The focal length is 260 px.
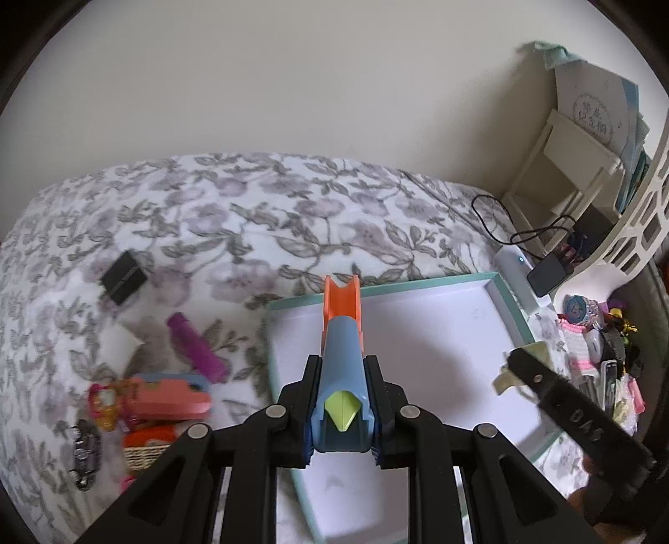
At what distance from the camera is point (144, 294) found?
22.4 cm

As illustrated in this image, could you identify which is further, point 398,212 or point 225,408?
point 398,212

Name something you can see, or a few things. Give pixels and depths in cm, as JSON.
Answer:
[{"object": "small black box", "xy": [123, 282], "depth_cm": 20.3}, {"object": "grey floral bedcover", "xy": [234, 209], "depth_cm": 31.1}, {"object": "purple plastic cylinder", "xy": [197, 347], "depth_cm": 20.1}]

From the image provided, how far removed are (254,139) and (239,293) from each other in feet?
1.05

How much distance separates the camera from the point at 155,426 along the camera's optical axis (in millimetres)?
144

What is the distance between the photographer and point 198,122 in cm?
34.5

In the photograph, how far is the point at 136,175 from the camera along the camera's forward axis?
1.104ft

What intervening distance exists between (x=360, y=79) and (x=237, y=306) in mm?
413

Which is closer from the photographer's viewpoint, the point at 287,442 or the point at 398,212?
the point at 287,442

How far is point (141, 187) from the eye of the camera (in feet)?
1.04

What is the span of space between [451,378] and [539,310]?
20.4 cm

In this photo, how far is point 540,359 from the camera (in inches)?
5.67

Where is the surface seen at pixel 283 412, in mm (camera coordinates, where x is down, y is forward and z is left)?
(38, 75, 18)

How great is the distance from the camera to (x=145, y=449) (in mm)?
122

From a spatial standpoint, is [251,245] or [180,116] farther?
[180,116]

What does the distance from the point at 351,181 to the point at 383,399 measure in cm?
37.8

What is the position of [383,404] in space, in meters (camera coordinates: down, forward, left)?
(0.037, 0.080, -0.015)

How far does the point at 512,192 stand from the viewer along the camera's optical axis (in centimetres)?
50.7
